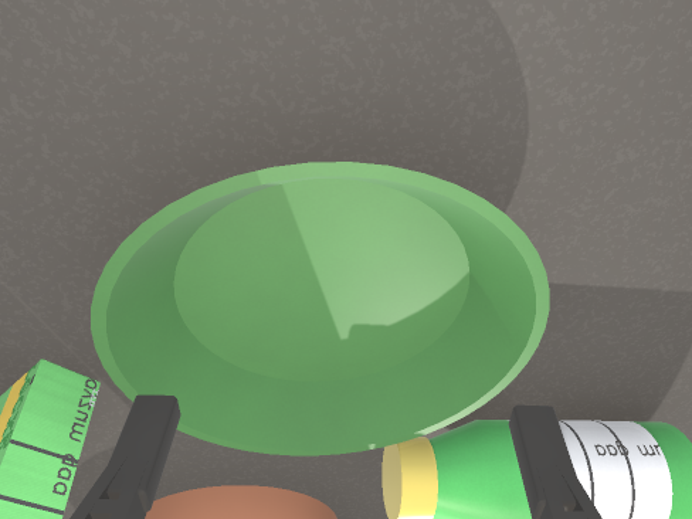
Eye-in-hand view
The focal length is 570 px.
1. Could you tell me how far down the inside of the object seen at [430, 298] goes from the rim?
about 1.8 centimeters
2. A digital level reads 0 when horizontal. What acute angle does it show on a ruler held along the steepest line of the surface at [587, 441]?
about 80 deg
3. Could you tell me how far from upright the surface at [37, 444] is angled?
about 0 deg
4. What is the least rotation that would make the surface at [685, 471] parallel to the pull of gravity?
about 21 deg
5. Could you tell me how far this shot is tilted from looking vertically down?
about 44 deg
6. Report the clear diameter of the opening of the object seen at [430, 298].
about 11.3 centimeters
